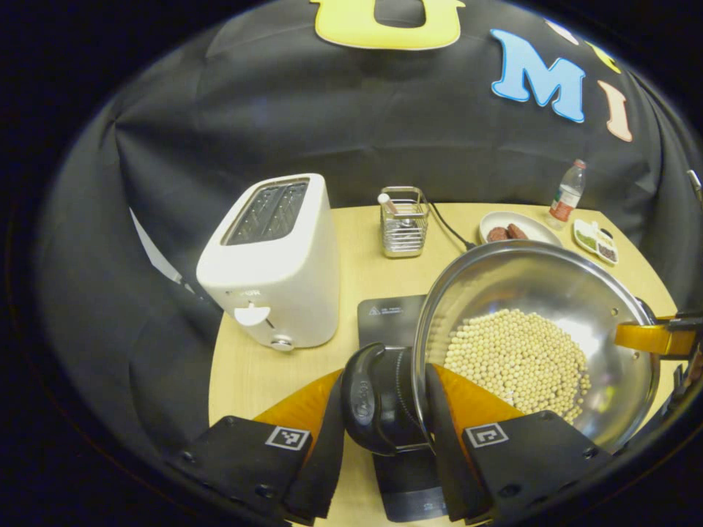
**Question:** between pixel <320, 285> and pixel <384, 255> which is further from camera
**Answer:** pixel <384, 255>

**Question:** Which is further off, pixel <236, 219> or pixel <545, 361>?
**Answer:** pixel <236, 219>

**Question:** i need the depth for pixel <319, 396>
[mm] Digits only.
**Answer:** 107

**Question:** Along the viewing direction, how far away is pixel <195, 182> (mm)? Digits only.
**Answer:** 442

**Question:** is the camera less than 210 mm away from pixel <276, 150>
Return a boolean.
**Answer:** false

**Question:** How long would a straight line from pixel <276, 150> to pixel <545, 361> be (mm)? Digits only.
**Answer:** 596

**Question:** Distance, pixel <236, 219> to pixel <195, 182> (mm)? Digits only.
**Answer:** 333

